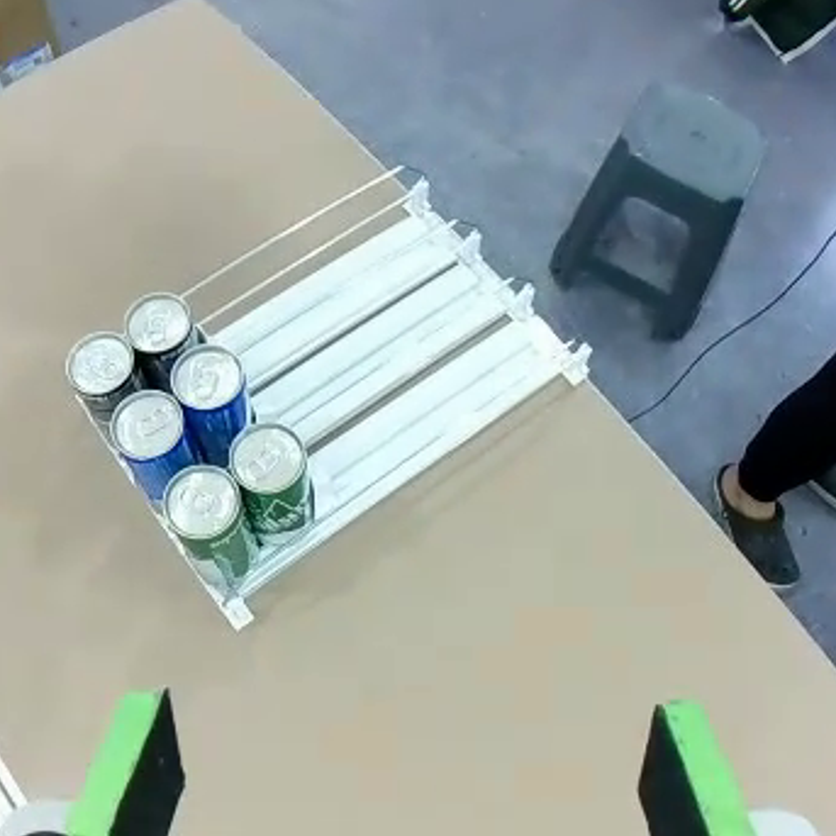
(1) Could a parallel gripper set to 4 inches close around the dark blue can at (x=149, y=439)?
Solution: yes
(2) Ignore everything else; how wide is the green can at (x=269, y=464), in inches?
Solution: 1.8 inches
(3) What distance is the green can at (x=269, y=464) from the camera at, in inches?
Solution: 22.9 inches
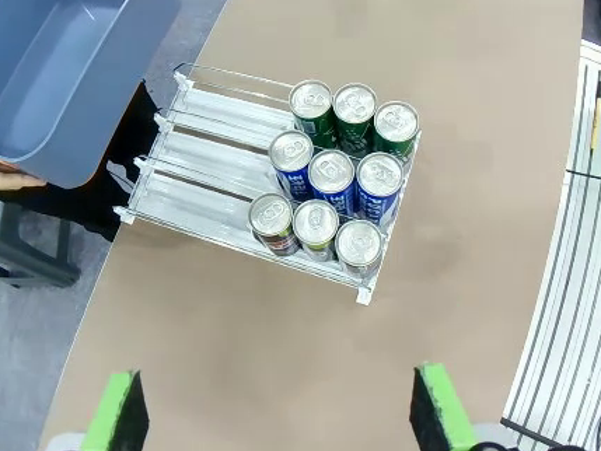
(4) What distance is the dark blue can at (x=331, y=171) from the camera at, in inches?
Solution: 21.7 inches
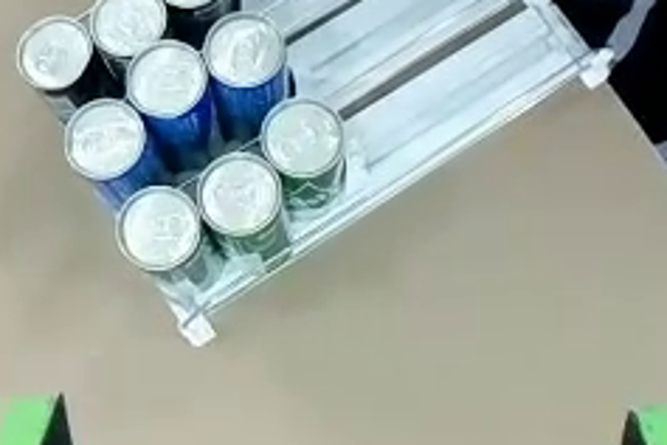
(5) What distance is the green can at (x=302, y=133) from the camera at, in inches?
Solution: 24.5 inches
